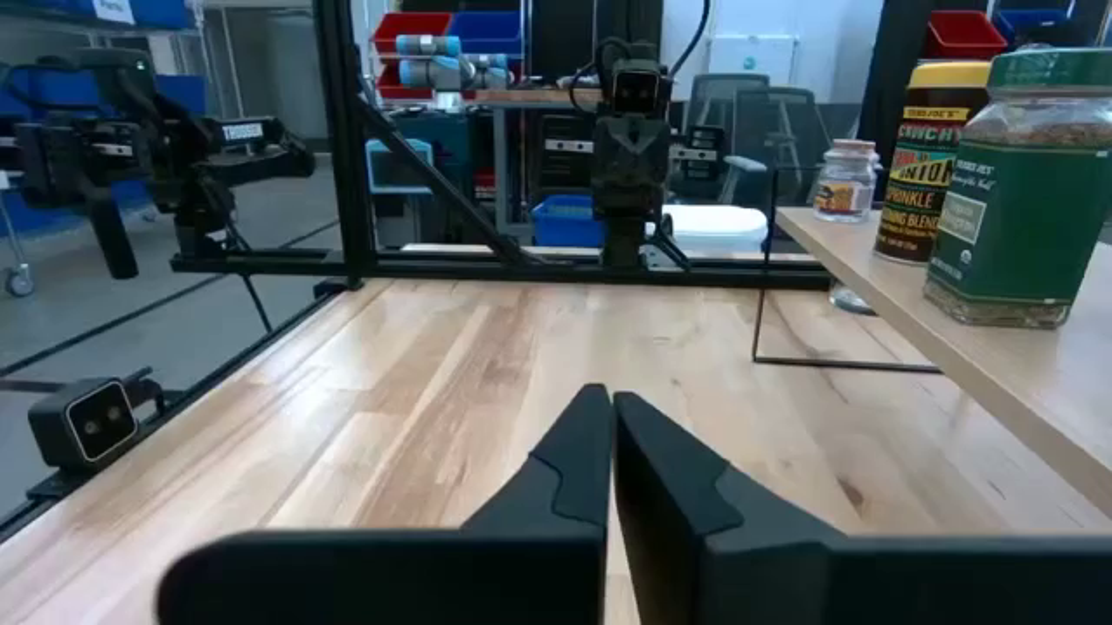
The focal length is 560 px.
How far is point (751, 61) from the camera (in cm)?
449.5
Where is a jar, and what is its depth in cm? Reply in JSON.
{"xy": [1025, 207], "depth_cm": 21.8}
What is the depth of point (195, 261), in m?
0.794
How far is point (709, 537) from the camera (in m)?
0.058
